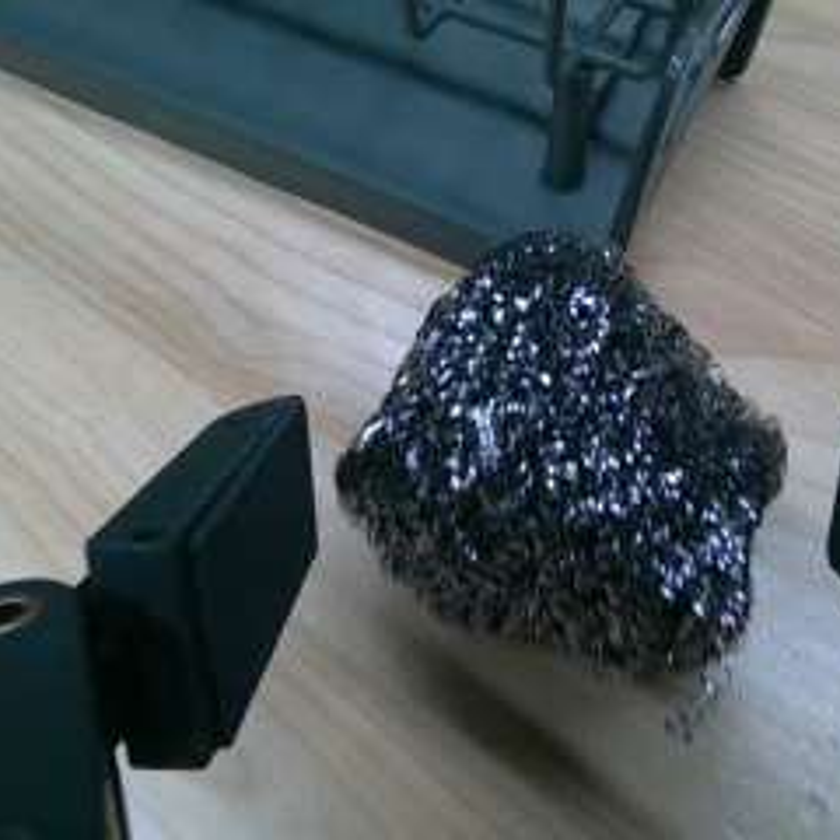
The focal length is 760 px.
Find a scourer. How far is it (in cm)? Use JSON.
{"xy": [558, 470], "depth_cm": 9.1}
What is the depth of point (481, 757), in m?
0.12
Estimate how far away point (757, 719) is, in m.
0.12
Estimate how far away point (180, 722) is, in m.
0.07
